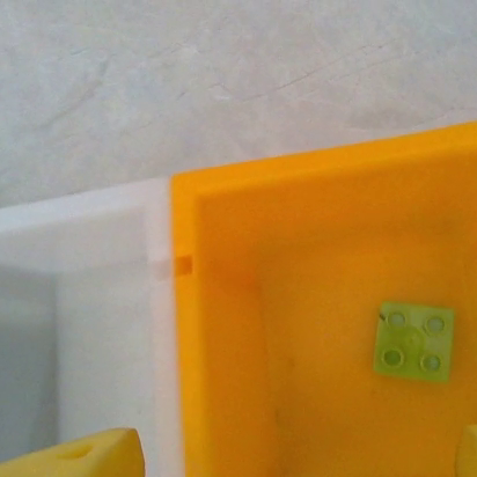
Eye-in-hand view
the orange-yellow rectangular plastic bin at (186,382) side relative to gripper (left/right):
Left.
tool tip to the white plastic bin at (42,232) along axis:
10.3 cm.
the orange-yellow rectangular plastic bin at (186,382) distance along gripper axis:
5.3 cm.
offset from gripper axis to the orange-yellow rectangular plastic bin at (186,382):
Left 3.6 cm, down 2.5 cm.
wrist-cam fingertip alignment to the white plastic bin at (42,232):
Left 10.2 cm, up 0.9 cm.
